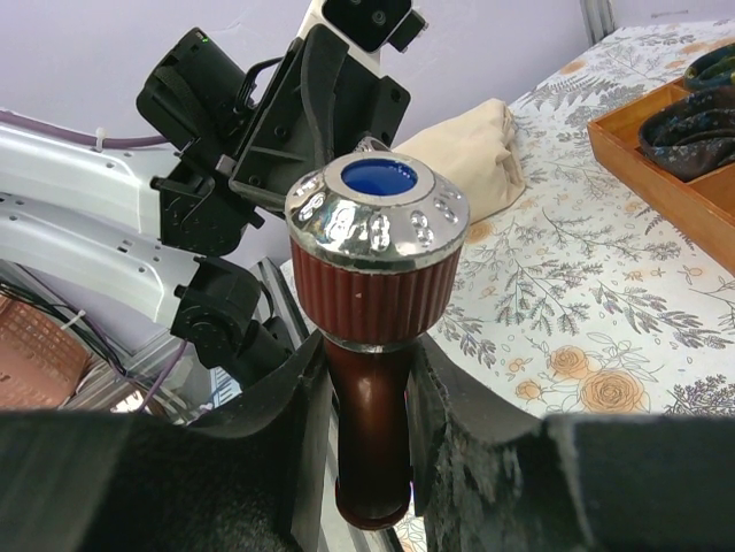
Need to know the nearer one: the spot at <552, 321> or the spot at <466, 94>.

spot at <552, 321>

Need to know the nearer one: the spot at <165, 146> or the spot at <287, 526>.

spot at <287, 526>

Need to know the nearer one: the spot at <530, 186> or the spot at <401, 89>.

spot at <401, 89>

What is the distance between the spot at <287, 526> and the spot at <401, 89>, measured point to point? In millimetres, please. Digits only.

251

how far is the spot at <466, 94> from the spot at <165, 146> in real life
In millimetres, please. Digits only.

569

